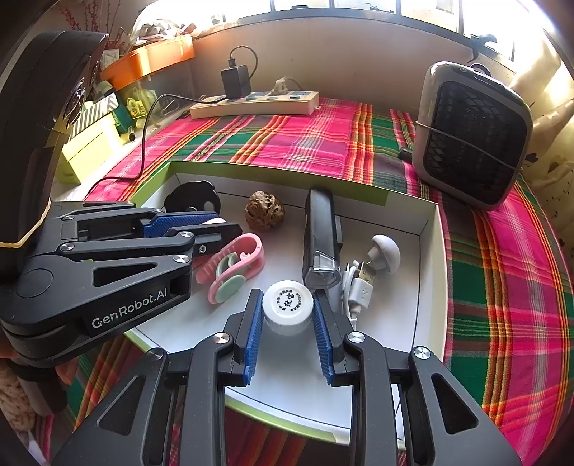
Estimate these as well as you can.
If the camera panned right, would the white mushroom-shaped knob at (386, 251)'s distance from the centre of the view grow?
no
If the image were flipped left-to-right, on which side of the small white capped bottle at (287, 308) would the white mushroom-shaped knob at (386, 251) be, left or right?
left
